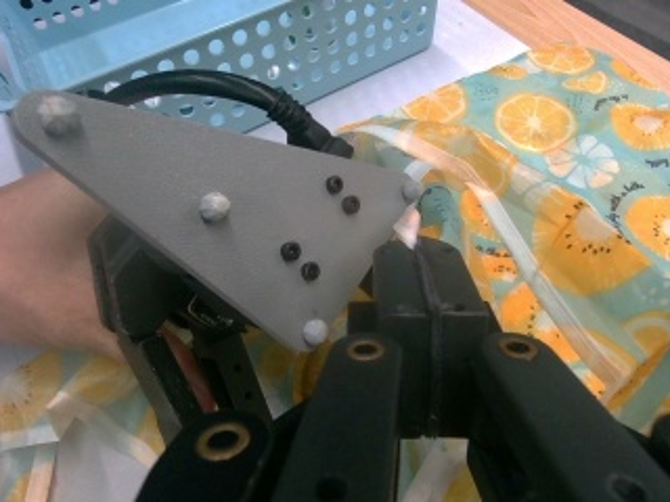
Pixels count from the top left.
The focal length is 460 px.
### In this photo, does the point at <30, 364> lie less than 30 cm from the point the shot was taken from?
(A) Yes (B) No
A

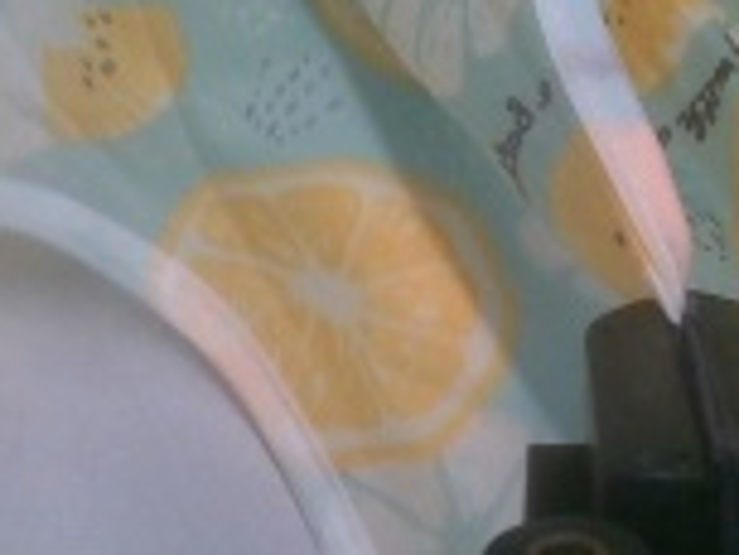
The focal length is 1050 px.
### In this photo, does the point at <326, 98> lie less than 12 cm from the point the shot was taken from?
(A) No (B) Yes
A

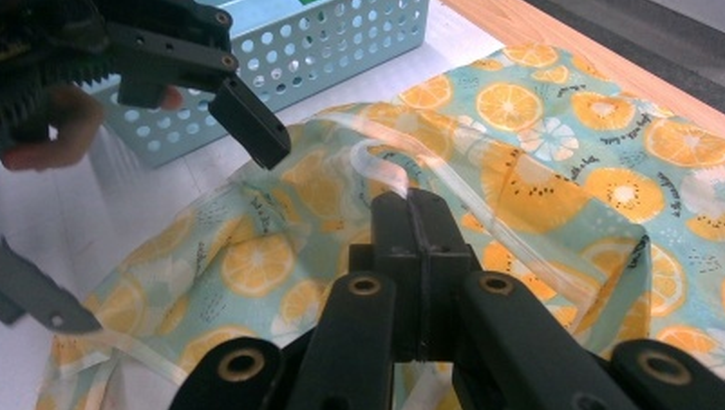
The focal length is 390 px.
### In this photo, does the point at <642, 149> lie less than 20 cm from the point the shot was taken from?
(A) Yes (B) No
B

